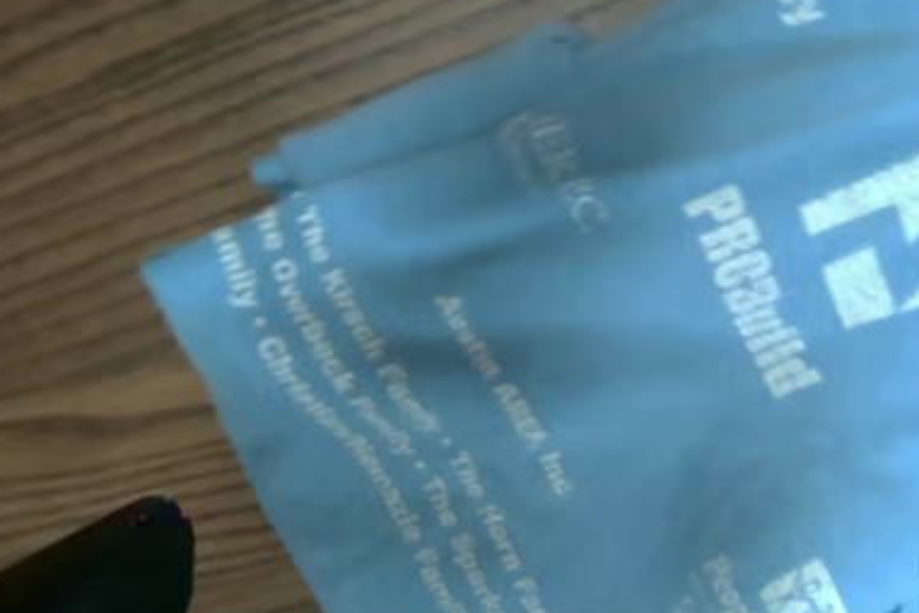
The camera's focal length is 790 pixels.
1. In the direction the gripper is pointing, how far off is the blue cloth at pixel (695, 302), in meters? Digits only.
0.08
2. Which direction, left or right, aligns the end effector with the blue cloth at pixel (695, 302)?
right
